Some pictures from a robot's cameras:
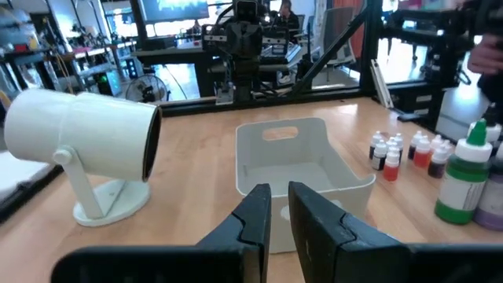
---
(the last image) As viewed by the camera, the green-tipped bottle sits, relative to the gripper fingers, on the right.
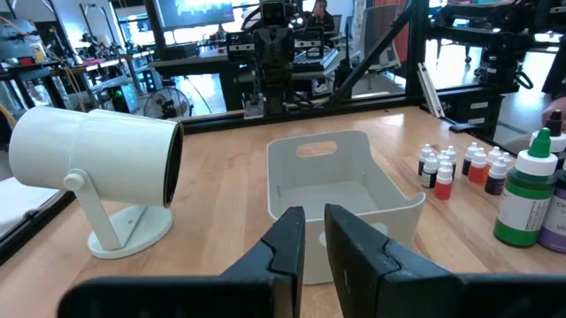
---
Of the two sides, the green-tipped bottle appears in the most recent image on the right.
